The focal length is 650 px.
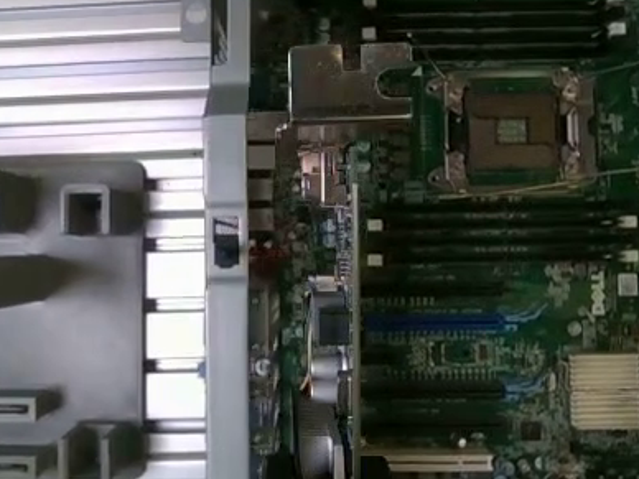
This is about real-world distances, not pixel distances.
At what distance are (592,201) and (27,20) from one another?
381mm

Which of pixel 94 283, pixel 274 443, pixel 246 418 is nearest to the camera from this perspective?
pixel 246 418

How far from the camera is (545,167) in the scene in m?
0.404

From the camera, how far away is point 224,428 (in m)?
0.250

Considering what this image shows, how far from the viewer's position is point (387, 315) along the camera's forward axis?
40.2 cm

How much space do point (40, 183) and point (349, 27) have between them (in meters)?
0.222

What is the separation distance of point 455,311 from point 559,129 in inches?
5.05

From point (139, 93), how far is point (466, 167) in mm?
215

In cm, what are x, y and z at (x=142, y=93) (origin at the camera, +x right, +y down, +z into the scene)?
(-11.6, -9.6, 41.6)

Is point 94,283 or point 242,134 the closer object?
point 242,134

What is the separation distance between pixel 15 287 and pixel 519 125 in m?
0.314

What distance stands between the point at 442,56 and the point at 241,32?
17.7 centimetres

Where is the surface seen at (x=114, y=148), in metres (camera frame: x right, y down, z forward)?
(-0.134, -0.059, 0.415)

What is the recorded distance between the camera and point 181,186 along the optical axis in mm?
415

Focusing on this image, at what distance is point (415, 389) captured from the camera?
0.400 metres

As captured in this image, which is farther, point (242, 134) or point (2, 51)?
point (2, 51)

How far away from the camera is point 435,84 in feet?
1.328

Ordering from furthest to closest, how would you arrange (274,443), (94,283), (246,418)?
(94,283) > (274,443) > (246,418)

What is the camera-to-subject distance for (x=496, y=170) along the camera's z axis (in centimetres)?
40.4

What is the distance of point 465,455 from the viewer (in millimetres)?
389

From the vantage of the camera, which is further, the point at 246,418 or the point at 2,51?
the point at 2,51

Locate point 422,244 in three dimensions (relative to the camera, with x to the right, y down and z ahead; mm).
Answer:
(62, 3, 401)

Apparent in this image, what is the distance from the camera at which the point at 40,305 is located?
406mm
